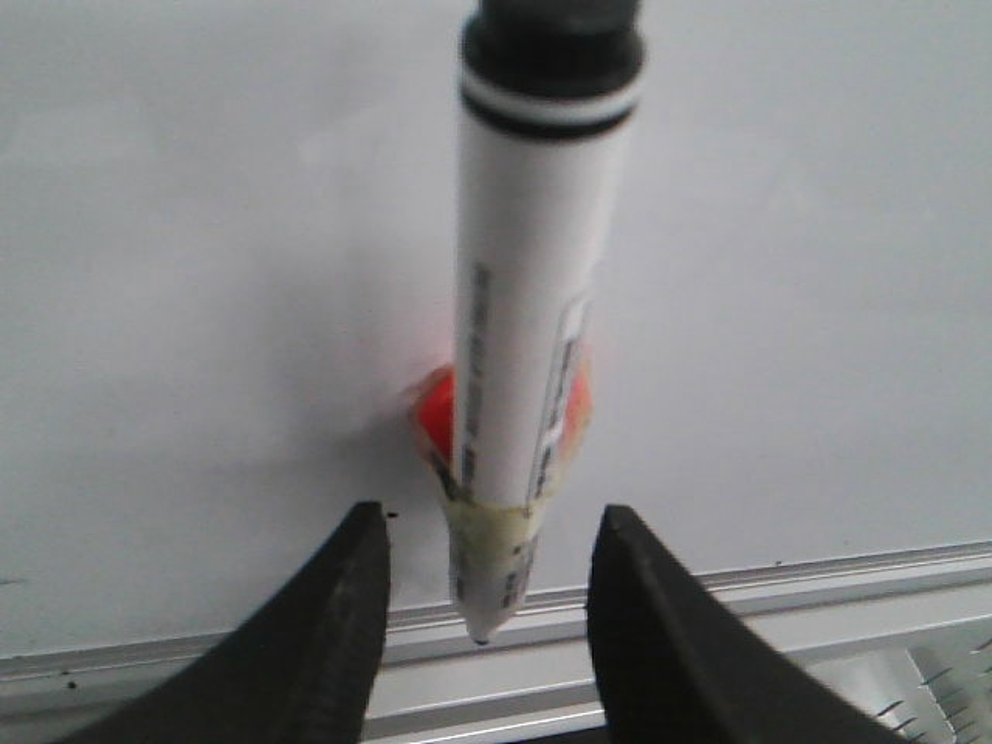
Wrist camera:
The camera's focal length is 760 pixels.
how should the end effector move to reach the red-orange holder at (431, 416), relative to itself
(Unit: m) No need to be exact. 0.01 m to the left, then 0.02 m up, then 0.01 m forward
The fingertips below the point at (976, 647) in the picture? no
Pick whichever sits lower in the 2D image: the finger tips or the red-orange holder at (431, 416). the finger tips
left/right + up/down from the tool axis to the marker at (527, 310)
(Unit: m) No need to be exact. 0.00 m to the right, then 0.05 m up
